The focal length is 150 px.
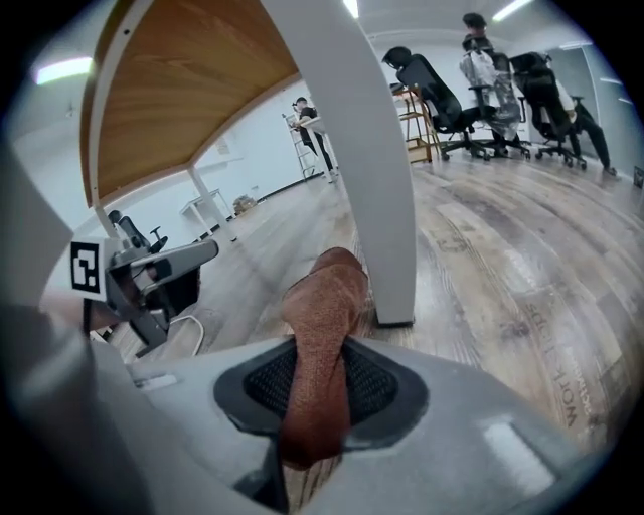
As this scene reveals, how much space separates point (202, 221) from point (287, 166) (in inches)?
106.27

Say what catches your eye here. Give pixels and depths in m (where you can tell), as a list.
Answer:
- leg [367, 161]: 0.091 m
- cloth [325, 323]

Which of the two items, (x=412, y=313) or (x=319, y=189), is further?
(x=319, y=189)

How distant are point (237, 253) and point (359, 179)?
876 mm

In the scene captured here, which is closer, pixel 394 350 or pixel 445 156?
pixel 394 350

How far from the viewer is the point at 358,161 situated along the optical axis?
93 millimetres

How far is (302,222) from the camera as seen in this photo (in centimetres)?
80.9

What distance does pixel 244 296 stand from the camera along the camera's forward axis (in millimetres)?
420

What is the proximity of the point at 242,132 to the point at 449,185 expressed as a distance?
5350mm

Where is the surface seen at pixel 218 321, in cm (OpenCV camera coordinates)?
(-29.2, 17.6, 35.9)

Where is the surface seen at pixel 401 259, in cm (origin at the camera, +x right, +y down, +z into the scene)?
(7.3, 0.0, 13.2)

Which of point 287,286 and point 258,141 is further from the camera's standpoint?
point 258,141

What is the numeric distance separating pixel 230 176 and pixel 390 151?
4.86 meters

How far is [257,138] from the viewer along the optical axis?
346.7cm

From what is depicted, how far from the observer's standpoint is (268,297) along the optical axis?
1.234 feet

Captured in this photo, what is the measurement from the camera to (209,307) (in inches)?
17.41

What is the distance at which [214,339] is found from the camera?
11.98 inches

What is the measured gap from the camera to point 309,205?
1.11m
